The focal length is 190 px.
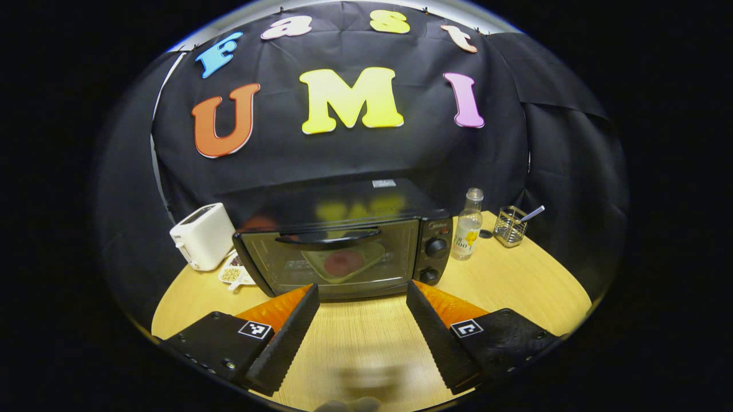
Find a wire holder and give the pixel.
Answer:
(511, 226)

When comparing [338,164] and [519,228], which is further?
[338,164]

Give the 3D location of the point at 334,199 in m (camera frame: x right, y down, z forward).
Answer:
(-0.053, -0.022, 0.318)

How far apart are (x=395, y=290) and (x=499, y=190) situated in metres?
0.715

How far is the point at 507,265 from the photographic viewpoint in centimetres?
31.5

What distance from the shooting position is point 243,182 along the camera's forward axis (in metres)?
0.514

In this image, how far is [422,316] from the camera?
0.331ft

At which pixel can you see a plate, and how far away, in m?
(344, 262), 0.256 m

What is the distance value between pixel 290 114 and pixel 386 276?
0.576 meters

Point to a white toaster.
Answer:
(201, 236)

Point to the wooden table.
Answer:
(515, 286)

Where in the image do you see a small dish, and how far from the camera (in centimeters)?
(233, 274), 33.7 centimeters

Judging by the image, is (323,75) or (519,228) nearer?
(519,228)

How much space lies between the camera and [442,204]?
26.04 inches

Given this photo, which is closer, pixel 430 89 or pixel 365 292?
pixel 365 292

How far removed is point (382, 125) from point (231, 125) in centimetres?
52.7

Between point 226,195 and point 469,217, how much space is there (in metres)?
0.729

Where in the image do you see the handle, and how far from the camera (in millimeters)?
(327, 236), 215 millimeters

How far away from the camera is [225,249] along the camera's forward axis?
1.393 feet

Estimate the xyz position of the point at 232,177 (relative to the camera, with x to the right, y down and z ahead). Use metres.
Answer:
(-0.451, -0.127, 0.499)

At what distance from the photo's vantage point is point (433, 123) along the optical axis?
0.543 m

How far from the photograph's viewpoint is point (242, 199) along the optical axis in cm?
53.0

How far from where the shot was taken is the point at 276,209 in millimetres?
295
